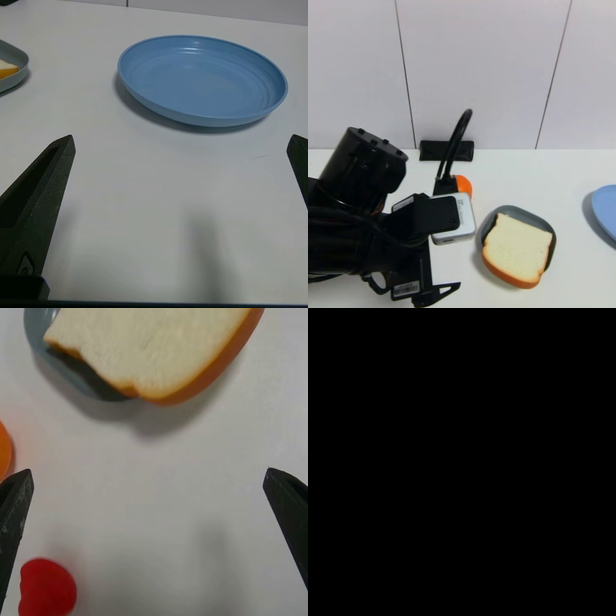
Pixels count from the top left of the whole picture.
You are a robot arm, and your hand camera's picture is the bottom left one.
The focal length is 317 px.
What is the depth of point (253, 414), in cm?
20.8
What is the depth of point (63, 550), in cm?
25.4
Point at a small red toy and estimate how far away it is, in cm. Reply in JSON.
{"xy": [46, 594], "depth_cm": 22.6}
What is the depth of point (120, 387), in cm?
19.4
